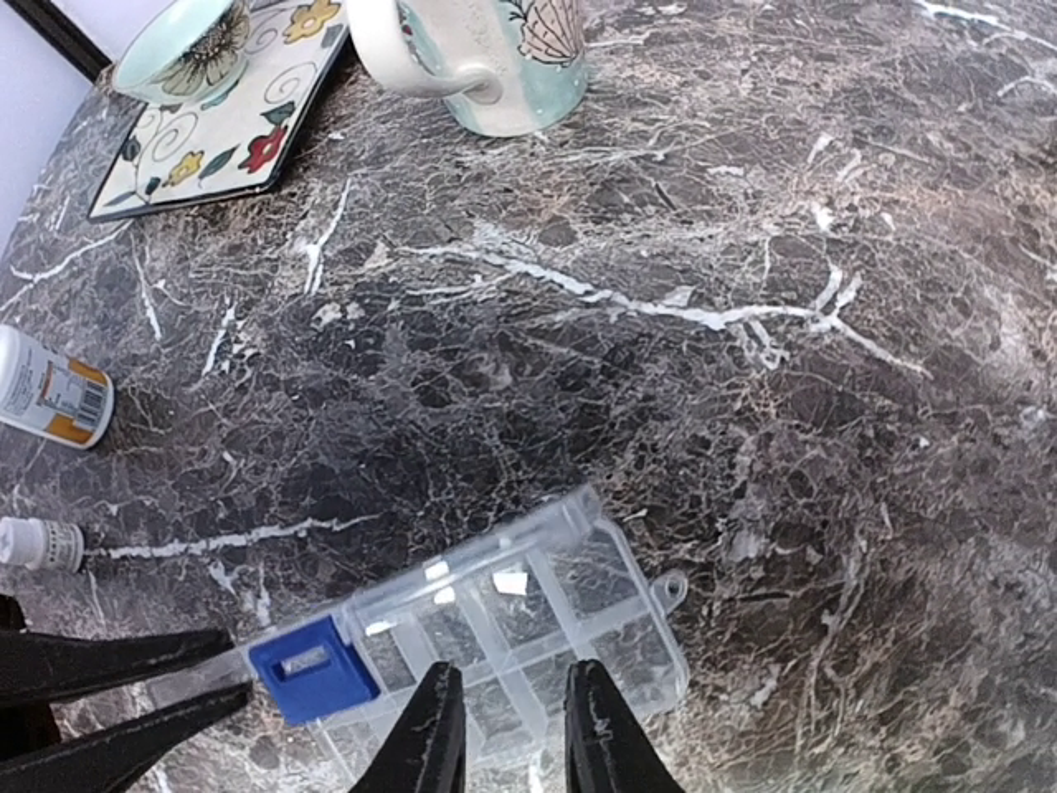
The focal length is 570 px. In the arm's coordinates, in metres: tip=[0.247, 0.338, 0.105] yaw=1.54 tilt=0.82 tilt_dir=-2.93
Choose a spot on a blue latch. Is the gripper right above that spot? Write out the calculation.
Blue latch: pixel (317, 678)
Where the gripper would land: (582, 644)
Error right in the image ≈ -0.041 m
Error up in the image ≈ -0.002 m
Image right, in the arm's axes = (cos(yaw), sin(yaw)) = (cos(1.54), sin(1.54)) = (0.031, 1.000)
Image up, in the arm's axes = (-sin(yaw), cos(yaw)) = (-1.000, 0.031)
Move = error right × image right + error up × image up = -0.041 × (0.031, 1.000) + (-0.002) × (-1.000, 0.031) = (0.001, -0.041) m
New position = tip + move = (0.247, 0.338) + (0.001, -0.041) = (0.248, 0.297) m
Distance to move = √(0.001² + (-0.041)²) = 0.041 m
Lined up (within 0.02 m)? 0.041 ≥ 0.02, so no
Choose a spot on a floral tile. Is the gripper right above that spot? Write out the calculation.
Floral tile: pixel (215, 149)
Where the gripper would land: (582, 644)
Error right in the image ≈ -0.226 m
Error up in the image ≈ 0.279 m
Image right, in the arm's axes = (cos(yaw), sin(yaw)) = (cos(1.54), sin(1.54)) = (0.031, 1.000)
Image up, in the arm's axes = (-sin(yaw), cos(yaw)) = (-1.000, 0.031)
Move = error right × image right + error up × image up = -0.226 × (0.031, 1.000) + 0.279 × (-1.000, 0.031) = (-0.286, -0.217) m
New position = tip + move = (0.247, 0.338) + (-0.286, -0.217) = (-0.039, 0.121) m
Distance to move = √((-0.286)² + (-0.217)²) = 0.359 m
Lined up (within 0.02 m)? 0.359 ≥ 0.02, so no
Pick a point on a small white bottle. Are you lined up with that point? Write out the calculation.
Small white bottle: pixel (35, 544)
Where the gripper would land: (582, 644)
Error right in the image ≈ -0.283 m
Error up in the image ≈ 0.018 m
Image right, in the arm's axes = (cos(yaw), sin(yaw)) = (cos(1.54), sin(1.54)) = (0.031, 1.000)
Image up, in the arm's axes = (-sin(yaw), cos(yaw)) = (-1.000, 0.031)
Move = error right × image right + error up × image up = -0.283 × (0.031, 1.000) + 0.018 × (-1.000, 0.031) = (-0.027, -0.282) m
New position = tip + move = (0.247, 0.338) + (-0.027, -0.282) = (0.220, 0.056) m
Distance to move = √((-0.027)² + (-0.282)²) = 0.283 m
Lined up (within 0.02 m)? 0.283 ≥ 0.02, so no
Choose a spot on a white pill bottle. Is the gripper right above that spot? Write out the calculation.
White pill bottle: pixel (56, 397)
Where the gripper would land: (582, 644)
Error right in the image ≈ -0.271 m
Error up in the image ≈ 0.099 m
Image right, in the arm's axes = (cos(yaw), sin(yaw)) = (cos(1.54), sin(1.54)) = (0.031, 1.000)
Image up, in the arm's axes = (-sin(yaw), cos(yaw)) = (-1.000, 0.031)
Move = error right × image right + error up × image up = -0.271 × (0.031, 1.000) + 0.099 × (-1.000, 0.031) = (-0.107, -0.268) m
New position = tip + move = (0.247, 0.338) + (-0.107, -0.268) = (0.140, 0.070) m
Distance to move = √((-0.107)² + (-0.268)²) = 0.289 m
Lined up (within 0.02 m)? 0.289 ≥ 0.02, so no
